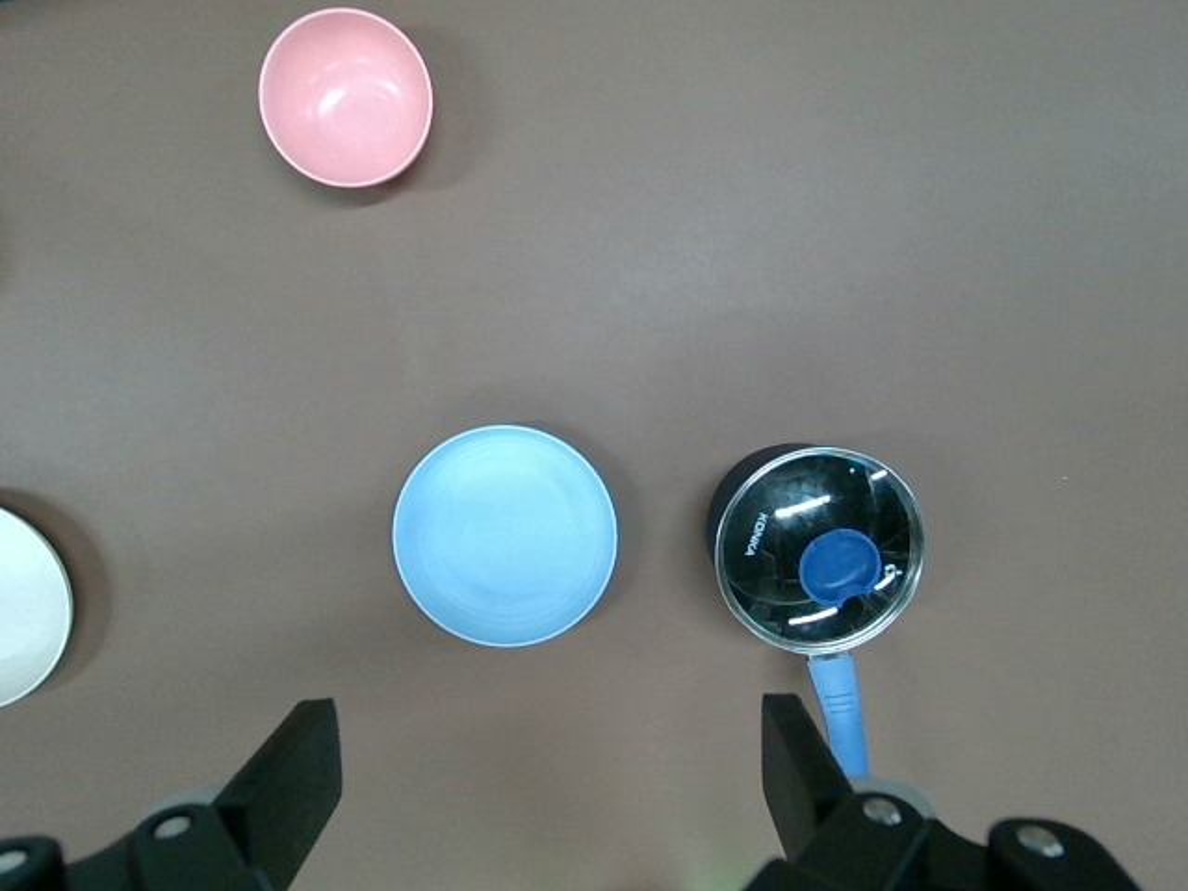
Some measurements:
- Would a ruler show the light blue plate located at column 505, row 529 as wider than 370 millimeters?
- Nope
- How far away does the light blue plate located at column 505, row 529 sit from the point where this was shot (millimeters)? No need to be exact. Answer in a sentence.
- The distance from the camera to the light blue plate located at column 505, row 529 is 664 millimeters.
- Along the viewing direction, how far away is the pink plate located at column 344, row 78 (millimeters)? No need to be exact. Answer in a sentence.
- The camera is separated from the pink plate located at column 344, row 78 by 608 millimeters.
